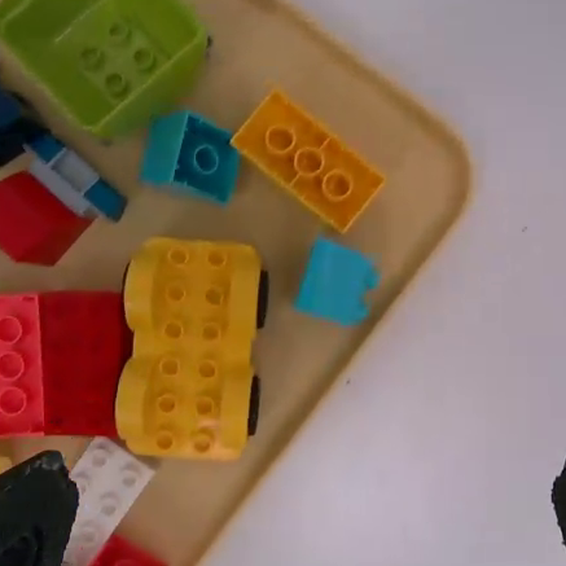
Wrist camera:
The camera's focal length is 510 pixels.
Compared with the teal brick at pixel (192, 158), which side edge of the frame is the orange plastic brick at pixel (308, 159) closer to, left or right?
[A] right [B] left
Answer: [A]
If I tell you to grab whichever is farther left in the image, which do you take, the long white studded brick at pixel (108, 495) or the orange plastic brick at pixel (308, 159)?
[A] the orange plastic brick [B] the long white studded brick
Answer: [B]
If tape were laid horizontally from the left edge of the picture, which would it reach using less tape, the teal brick at pixel (192, 158) or the wide red studded block at pixel (48, 362)?
[A] the teal brick [B] the wide red studded block
Answer: [B]
Cropping away the half of the image with the part of the wooden tray at pixel (431, 197), which half would be kept, right or left?
[A] left [B] right
Answer: [A]
